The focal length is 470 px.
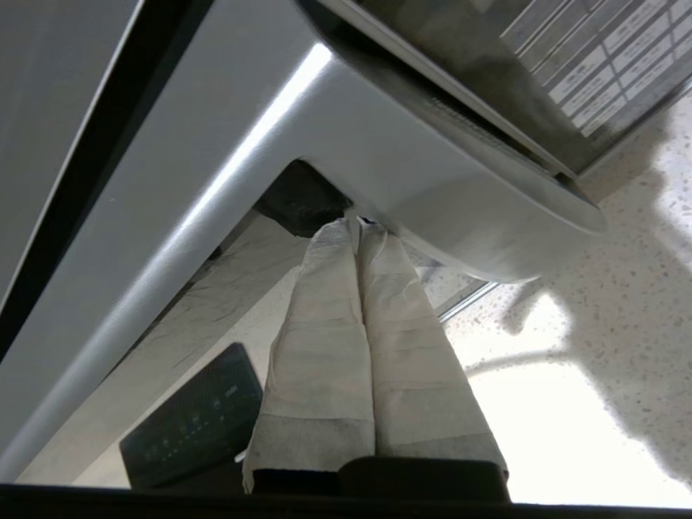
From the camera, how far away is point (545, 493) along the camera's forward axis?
31.6 cm

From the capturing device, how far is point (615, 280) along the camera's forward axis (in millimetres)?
295

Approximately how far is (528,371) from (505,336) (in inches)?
1.06

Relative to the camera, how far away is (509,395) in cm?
32.9

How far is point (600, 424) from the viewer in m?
0.30

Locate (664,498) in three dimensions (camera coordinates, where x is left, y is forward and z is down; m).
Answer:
(-0.184, 0.279, 0.139)

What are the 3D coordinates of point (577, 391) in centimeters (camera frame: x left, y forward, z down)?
(-14.7, 30.5, 8.4)

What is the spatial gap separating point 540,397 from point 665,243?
12.2cm

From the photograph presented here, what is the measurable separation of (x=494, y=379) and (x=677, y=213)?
5.97 inches

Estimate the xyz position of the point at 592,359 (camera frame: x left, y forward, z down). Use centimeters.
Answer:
(-15.4, 30.1, 6.3)

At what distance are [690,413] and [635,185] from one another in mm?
134

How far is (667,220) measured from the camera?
28.0 centimetres

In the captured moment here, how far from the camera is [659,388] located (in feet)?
0.92

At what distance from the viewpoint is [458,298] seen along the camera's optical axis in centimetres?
34.9

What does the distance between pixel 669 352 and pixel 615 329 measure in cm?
2.8

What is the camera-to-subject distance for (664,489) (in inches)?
11.04

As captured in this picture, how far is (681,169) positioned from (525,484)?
0.726 ft

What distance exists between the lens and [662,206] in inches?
11.07
